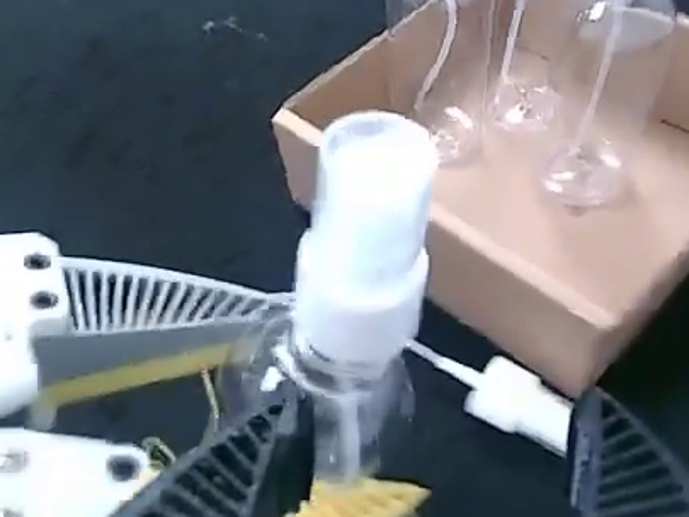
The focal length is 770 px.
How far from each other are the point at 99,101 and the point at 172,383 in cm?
15.5

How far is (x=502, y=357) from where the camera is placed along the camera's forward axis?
0.28 m

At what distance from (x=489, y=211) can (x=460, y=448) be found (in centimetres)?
10.4

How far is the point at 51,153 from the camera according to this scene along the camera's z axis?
35.5cm

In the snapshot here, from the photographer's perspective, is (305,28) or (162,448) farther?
(305,28)

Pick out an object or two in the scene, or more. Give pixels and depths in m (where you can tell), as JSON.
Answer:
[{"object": "box", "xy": [582, 308], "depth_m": 0.238}, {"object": "bottle", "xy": [346, 386]}]

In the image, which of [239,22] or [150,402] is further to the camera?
[239,22]

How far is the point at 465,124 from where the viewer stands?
1.071 feet

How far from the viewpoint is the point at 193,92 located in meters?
0.37

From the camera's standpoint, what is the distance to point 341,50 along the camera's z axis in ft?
1.24

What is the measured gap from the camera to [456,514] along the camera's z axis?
0.26m

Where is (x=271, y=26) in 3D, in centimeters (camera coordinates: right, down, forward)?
(-3.7, -11.6, 39.1)

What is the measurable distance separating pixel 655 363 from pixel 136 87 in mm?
262

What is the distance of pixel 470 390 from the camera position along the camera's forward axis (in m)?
0.28

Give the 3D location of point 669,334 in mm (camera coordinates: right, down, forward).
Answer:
(121, 28, 285)

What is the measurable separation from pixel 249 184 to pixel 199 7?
0.392ft

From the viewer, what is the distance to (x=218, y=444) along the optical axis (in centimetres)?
10.9
